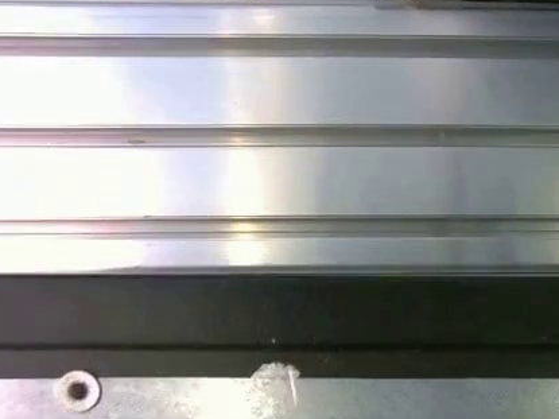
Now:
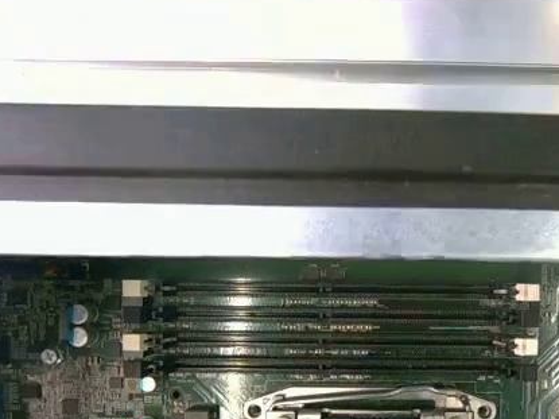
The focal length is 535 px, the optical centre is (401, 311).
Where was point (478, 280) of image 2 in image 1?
out of view
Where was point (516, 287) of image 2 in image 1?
out of view
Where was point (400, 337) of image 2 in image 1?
hidden
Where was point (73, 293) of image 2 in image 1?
hidden
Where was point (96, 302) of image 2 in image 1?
hidden
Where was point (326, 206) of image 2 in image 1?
out of view
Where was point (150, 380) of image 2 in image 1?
out of view
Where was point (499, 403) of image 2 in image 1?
out of view
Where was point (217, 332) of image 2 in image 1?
hidden
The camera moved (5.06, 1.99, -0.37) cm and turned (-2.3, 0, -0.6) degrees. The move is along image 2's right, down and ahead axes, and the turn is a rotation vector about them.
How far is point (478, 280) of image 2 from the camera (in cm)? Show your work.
Same point in image 1: out of view, so can't triangulate
Estimated depth: about 21.9 cm
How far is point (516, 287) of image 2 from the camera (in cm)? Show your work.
Same point in image 1: out of view, so can't triangulate
Estimated depth: about 20.9 cm
